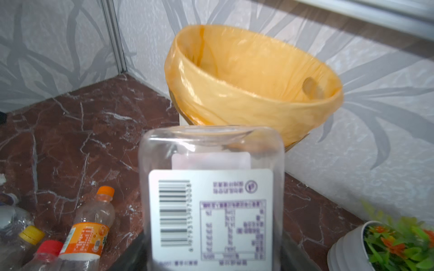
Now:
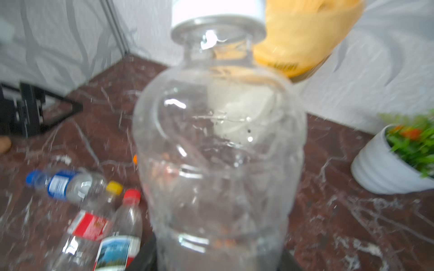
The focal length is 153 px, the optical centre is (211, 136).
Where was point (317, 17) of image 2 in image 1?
[284, 104]
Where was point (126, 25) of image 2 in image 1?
[127, 47]
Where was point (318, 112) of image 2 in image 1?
[301, 177]
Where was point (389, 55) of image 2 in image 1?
[375, 140]
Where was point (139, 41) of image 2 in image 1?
[136, 64]
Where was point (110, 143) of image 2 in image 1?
[62, 168]
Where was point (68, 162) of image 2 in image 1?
[1, 182]
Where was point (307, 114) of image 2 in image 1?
[289, 176]
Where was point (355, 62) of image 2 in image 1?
[341, 137]
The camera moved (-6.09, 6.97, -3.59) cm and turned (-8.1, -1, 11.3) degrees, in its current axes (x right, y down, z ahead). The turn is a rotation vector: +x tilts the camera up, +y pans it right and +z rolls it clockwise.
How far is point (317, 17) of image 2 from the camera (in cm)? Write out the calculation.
In image 1: (284, 104)
Lens distortion: small, but non-square pixels can throw off triangulation
Depth ≈ 18.8 cm
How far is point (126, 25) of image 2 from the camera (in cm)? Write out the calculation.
In image 1: (127, 47)
Lens distortion: small, but non-square pixels can throw off triangulation
Depth ≈ 64.5 cm
